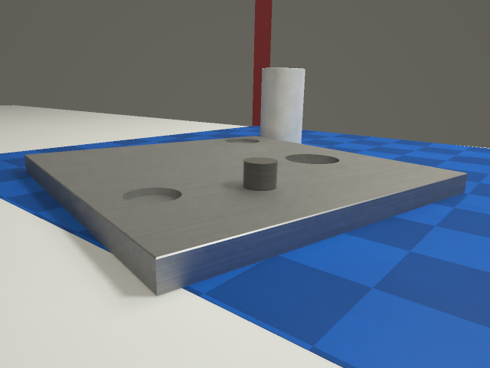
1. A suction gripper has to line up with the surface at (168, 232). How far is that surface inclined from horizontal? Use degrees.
0
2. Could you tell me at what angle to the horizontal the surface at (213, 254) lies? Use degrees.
90
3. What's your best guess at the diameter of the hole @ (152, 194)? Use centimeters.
2.8
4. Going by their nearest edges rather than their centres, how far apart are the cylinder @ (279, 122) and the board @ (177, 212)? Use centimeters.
0.5
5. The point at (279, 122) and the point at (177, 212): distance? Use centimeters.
25.3
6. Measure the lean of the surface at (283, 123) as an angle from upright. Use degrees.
0
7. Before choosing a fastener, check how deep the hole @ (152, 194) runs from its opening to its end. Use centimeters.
0.4
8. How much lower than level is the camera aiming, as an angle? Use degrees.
14
